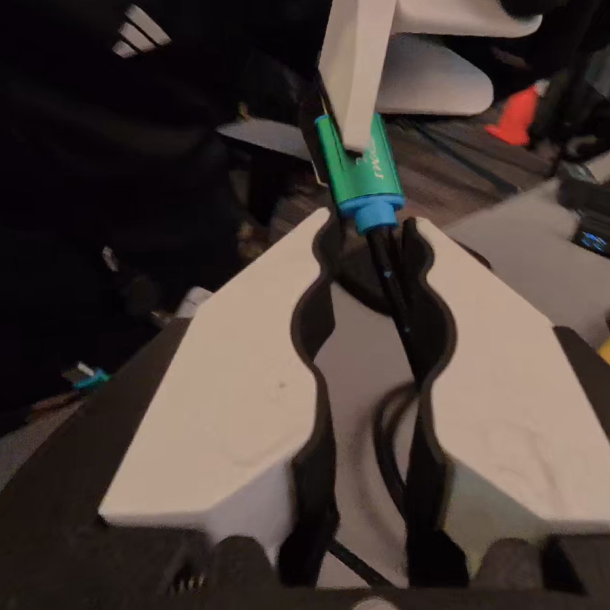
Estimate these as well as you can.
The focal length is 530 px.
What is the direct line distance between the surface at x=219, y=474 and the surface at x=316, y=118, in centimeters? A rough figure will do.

10 cm.

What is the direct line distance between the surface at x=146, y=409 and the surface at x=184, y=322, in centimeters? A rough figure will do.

2 cm.

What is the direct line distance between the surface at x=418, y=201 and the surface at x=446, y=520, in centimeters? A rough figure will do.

261 cm.

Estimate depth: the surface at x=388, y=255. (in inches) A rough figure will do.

5 in.

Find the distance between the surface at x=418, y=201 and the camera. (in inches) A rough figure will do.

101 in.

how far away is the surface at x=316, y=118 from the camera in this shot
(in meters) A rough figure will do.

0.14 m.

